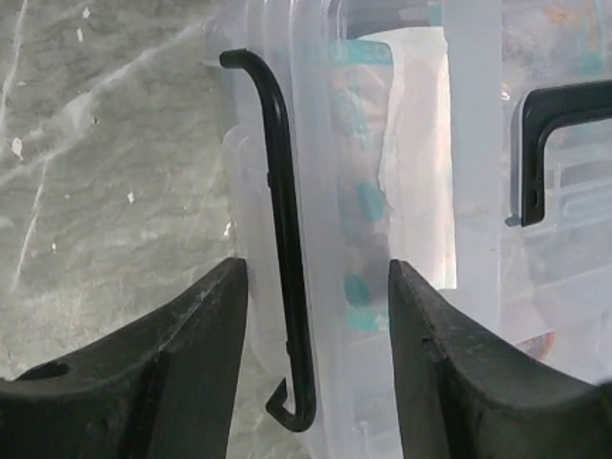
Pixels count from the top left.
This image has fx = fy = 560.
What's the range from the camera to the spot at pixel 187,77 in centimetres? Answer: 24.6 centimetres
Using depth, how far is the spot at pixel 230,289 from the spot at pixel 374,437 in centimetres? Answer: 7.5 centimetres
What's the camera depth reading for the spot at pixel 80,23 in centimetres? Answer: 22.6 centimetres
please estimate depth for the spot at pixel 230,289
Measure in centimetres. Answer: 12.9 centimetres
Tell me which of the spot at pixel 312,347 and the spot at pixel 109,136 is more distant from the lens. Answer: the spot at pixel 109,136
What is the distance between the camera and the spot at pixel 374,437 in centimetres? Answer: 17.0 centimetres
